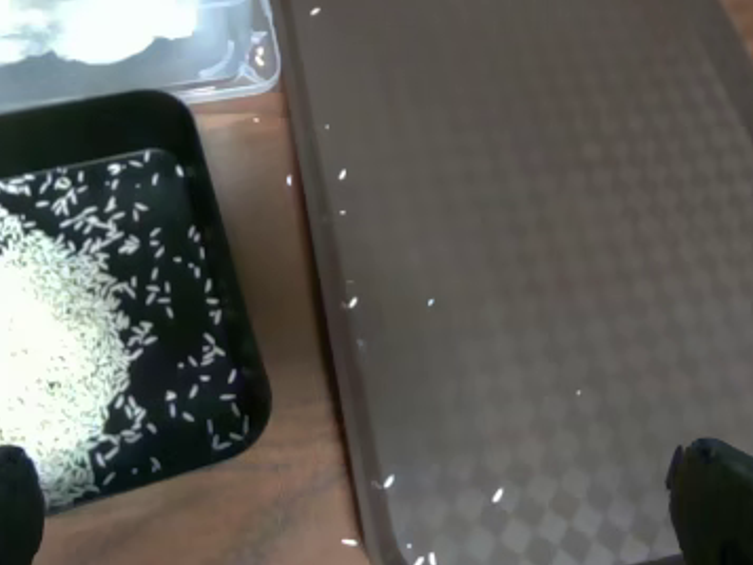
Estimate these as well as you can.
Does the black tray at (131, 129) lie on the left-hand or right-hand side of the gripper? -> left
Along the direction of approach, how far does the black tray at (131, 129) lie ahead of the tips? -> 11 in
